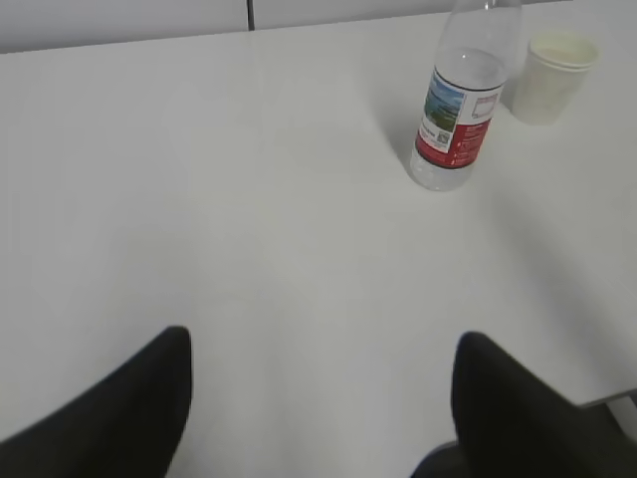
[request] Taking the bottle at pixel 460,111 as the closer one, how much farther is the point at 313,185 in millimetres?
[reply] about 78 mm
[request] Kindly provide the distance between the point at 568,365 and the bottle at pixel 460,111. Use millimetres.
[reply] about 213 mm
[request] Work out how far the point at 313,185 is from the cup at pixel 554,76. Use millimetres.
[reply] about 273 mm
